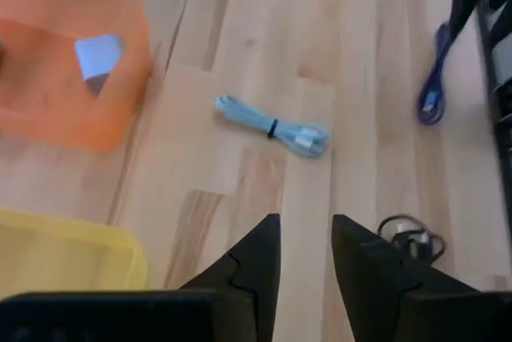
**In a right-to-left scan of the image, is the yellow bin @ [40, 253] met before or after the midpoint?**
after

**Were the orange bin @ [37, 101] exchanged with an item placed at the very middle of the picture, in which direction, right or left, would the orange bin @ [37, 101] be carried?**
right

